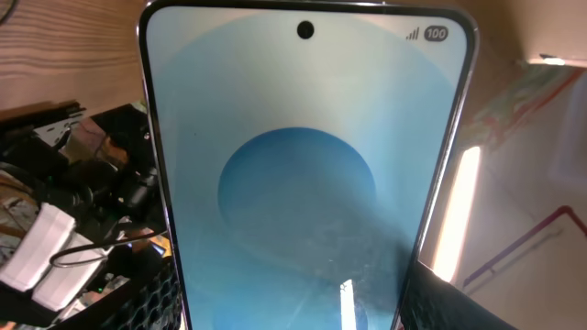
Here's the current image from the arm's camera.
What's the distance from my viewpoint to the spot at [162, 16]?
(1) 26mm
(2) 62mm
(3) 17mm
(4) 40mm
2
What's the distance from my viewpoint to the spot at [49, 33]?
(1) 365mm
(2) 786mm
1
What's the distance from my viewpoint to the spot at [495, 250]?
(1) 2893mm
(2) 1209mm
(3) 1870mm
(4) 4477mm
1
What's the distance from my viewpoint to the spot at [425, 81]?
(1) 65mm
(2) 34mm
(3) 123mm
1
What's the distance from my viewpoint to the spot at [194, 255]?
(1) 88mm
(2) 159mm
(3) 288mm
1
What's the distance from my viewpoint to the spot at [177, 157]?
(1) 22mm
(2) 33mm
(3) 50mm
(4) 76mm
4
